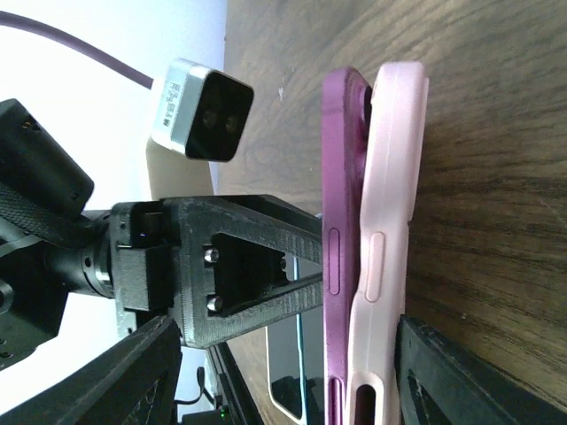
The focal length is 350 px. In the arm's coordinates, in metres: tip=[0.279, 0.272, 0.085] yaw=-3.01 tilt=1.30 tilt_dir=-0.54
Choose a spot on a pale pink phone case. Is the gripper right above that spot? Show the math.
Pale pink phone case: pixel (402, 83)
Spot straight below the gripper: (326, 335)
Gap right in the image ≈ 0.031 m
Gap up in the image ≈ 0.064 m
Image right, in the arm's axes = (cos(yaw), sin(yaw)) = (cos(-3.01), sin(-3.01)) = (-0.991, -0.131)
Image up, in the arm's axes = (-sin(yaw), cos(yaw)) = (0.131, -0.991)
Move = gap right × image right + gap up × image up = 0.031 × (-0.991, -0.131) + 0.064 × (0.131, -0.991) = (-0.022, -0.067) m
Target = tip + move = (0.279, 0.272) + (-0.022, -0.067) = (0.257, 0.205) m
Length of the move = √((-0.022)² + (-0.067)²) = 0.071 m
Lined up (within 0.02 m)? 0.071 ≥ 0.02, so no
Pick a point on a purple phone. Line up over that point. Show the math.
Purple phone: pixel (345, 117)
Spot straight below the gripper: (326, 335)
Gap right in the image ≈ 0.021 m
Gap up in the image ≈ 0.058 m
Image right, in the arm's axes = (cos(yaw), sin(yaw)) = (cos(-3.01), sin(-3.01)) = (-0.991, -0.131)
Image up, in the arm's axes = (-sin(yaw), cos(yaw)) = (0.131, -0.991)
Move = gap right × image right + gap up × image up = 0.021 × (-0.991, -0.131) + 0.058 × (0.131, -0.991) = (-0.013, -0.060) m
Target = tip + move = (0.279, 0.272) + (-0.013, -0.060) = (0.266, 0.212) m
Length of the move = √((-0.013)² + (-0.060)²) = 0.061 m
Lined up before the move (within 0.02 m)? 0.061 ≥ 0.02, so no
